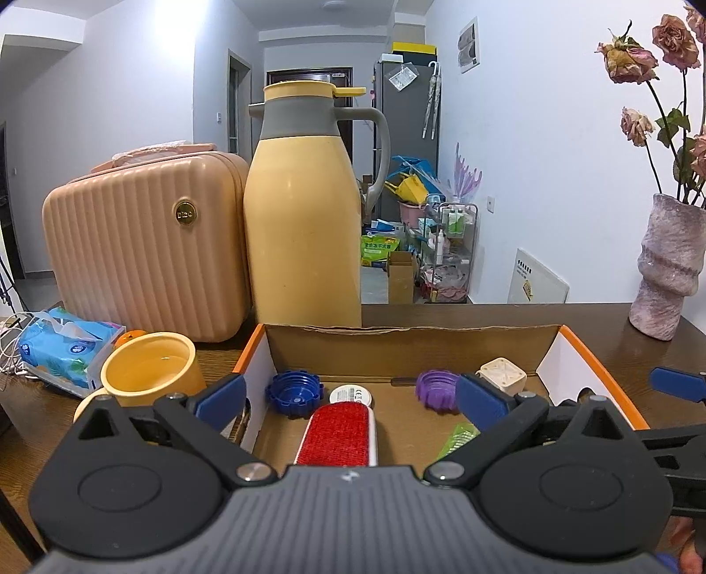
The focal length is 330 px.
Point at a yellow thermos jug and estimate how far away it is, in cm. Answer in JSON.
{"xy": [305, 212], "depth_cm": 32.9}
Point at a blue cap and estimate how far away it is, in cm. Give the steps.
Position in the image: (294, 393)
Endpoints: (266, 394), (323, 394)
Size in the image = 323 - 266 = 57 px
Real size ≈ 5.5 cm
Depth = focal length · real size / size in the image = 330 · 5.5 / 57 = 31.8 cm
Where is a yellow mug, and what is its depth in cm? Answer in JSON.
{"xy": [150, 368], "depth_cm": 28.2}
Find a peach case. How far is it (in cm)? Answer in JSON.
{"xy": [146, 247], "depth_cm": 32.6}
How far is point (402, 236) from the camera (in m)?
2.651
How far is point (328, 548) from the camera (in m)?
0.040
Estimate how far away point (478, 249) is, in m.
1.857
